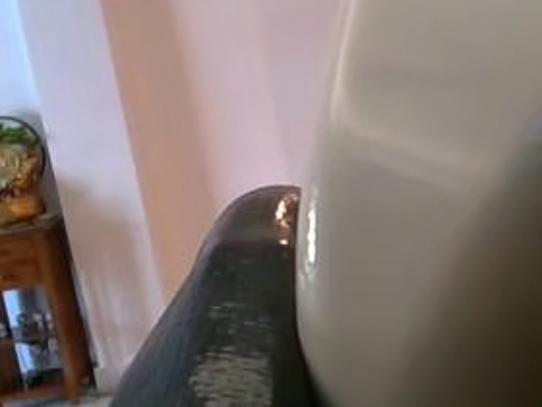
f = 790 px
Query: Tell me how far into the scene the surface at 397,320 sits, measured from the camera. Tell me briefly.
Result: Approximately 0.058 m.
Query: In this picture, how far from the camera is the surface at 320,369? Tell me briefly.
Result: Looks like 0.061 m.
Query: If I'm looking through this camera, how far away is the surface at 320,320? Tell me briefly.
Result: That's 0.061 m.
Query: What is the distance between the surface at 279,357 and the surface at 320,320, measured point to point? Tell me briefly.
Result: Looks like 0.004 m.
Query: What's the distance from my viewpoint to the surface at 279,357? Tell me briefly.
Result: The camera is 0.061 m from the surface at 279,357.
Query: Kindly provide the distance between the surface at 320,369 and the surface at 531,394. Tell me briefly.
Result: 0.017 m
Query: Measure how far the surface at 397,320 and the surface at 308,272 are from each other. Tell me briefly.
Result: The distance is about 0.008 m.
